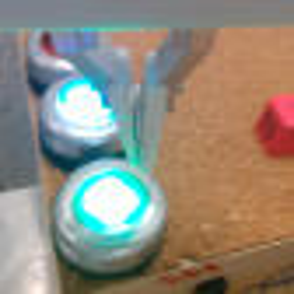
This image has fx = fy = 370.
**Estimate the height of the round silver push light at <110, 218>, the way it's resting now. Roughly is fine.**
4 centimetres

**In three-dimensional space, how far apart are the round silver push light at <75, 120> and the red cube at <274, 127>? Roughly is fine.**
15 centimetres

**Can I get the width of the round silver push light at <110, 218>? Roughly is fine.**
6 centimetres

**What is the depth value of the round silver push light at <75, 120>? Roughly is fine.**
24 centimetres

